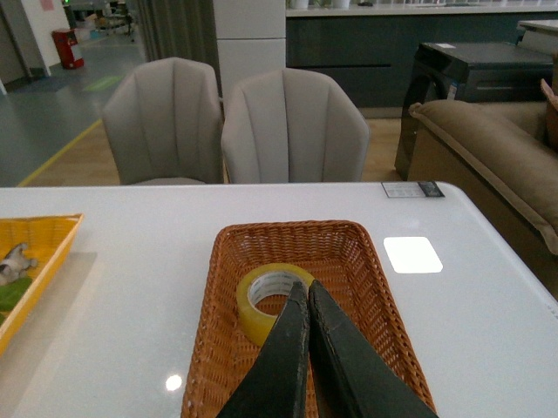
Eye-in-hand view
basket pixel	<366, 287>
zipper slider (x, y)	no zipper slider visible
